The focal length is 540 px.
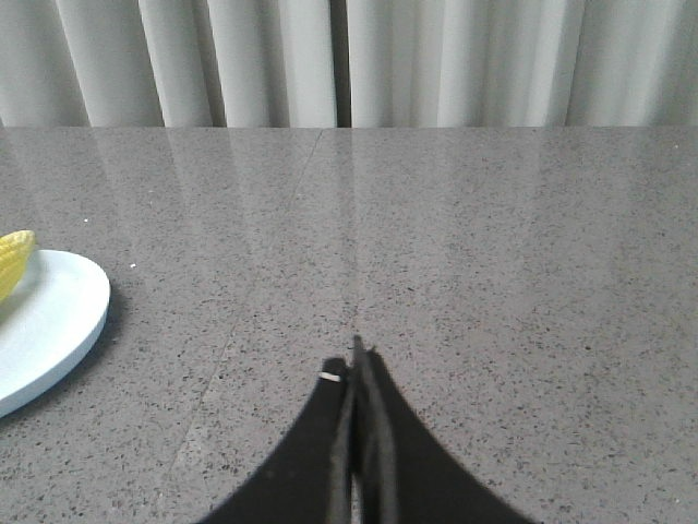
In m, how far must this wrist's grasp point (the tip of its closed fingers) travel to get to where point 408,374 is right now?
0.22

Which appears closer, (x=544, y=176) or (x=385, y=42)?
(x=544, y=176)

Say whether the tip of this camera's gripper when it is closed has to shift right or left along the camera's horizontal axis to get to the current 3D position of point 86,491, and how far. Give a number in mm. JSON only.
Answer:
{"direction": "left", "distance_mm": 133}

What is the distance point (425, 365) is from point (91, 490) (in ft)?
0.64

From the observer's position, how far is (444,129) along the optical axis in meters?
0.69

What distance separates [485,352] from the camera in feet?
1.13

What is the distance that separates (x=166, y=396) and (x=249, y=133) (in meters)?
0.45

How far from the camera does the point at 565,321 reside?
1.200 feet

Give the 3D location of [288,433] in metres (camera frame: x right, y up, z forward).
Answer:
(-0.009, -0.028, 0.083)

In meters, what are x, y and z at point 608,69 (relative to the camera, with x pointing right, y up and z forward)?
(0.321, 0.220, 0.663)

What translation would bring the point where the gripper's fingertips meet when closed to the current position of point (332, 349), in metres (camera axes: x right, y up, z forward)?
(-0.012, -0.034, 0.235)

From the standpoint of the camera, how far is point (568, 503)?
0.839 feet

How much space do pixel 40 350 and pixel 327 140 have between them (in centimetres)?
42.0

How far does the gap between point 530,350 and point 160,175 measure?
44.3 centimetres

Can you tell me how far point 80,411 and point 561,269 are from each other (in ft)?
1.14

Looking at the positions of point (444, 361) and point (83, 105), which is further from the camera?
point (83, 105)

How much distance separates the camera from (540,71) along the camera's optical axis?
2.180 ft

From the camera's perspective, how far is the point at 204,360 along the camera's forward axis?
1.139ft

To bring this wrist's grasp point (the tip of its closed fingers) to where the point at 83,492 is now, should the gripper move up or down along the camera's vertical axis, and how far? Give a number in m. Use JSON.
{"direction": "down", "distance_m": 0.090}

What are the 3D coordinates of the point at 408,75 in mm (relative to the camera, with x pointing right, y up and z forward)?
(82, 226, 703)

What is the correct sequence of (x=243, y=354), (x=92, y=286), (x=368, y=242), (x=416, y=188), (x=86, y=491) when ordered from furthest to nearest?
1. (x=416, y=188)
2. (x=368, y=242)
3. (x=92, y=286)
4. (x=243, y=354)
5. (x=86, y=491)

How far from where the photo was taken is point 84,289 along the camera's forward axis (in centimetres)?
39.5

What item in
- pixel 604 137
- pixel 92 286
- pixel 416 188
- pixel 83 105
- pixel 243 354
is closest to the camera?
pixel 243 354

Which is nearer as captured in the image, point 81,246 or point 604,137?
point 81,246

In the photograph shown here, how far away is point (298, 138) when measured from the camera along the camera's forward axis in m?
0.69

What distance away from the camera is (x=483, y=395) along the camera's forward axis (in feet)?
1.03

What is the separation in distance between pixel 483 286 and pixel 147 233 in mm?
302
